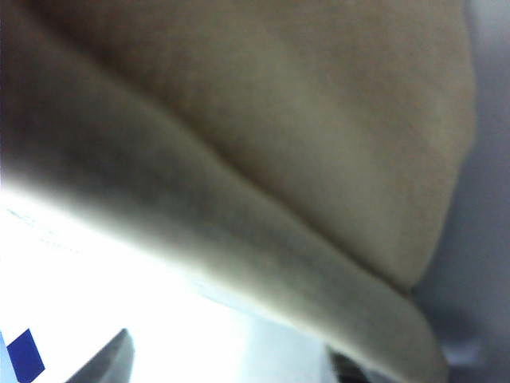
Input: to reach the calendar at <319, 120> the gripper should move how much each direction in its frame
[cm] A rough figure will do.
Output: right 2 / up 5 / forward 3
